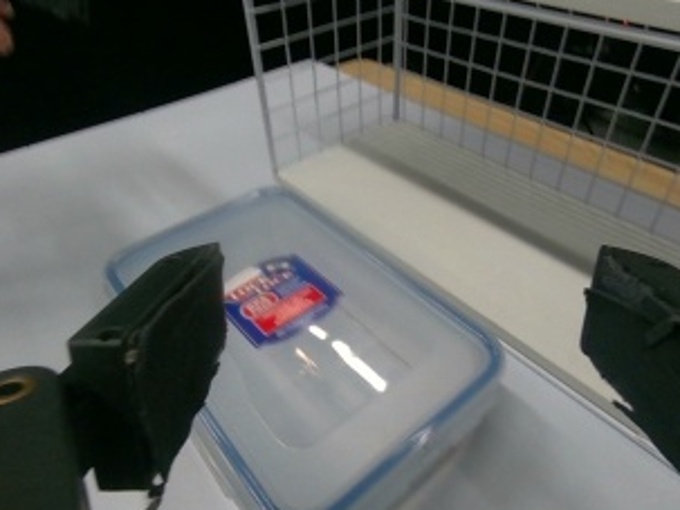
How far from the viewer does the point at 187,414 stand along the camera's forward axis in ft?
0.26

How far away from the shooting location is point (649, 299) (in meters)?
0.07

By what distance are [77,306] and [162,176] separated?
168 millimetres

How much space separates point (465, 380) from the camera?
0.20 metres

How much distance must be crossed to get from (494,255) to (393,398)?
6.98 inches

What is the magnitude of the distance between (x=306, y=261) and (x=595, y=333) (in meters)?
0.18

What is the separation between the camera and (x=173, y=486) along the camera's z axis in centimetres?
24.2

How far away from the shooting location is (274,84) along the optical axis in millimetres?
632

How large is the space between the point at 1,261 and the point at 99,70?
28.7 cm

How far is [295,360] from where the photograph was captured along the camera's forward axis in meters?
0.21

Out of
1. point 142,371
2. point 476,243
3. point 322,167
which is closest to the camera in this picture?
point 142,371

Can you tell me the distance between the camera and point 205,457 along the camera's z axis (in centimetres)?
25.2

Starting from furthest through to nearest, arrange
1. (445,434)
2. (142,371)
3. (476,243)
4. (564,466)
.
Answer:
(476,243)
(564,466)
(445,434)
(142,371)

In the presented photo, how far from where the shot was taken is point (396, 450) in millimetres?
181

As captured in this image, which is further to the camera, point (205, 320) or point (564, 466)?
point (564, 466)

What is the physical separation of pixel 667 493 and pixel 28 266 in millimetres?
433

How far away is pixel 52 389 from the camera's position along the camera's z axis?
6.2 cm

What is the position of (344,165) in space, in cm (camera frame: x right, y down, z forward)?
(0.4, -8.2, 44.3)

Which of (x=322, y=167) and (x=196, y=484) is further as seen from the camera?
(x=322, y=167)

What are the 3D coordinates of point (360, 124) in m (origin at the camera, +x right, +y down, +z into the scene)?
(0.021, -0.135, 0.506)

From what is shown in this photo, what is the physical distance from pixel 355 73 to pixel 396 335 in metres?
0.52

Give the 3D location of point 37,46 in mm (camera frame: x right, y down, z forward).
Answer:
(-318, -220, 518)

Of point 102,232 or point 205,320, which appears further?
point 102,232
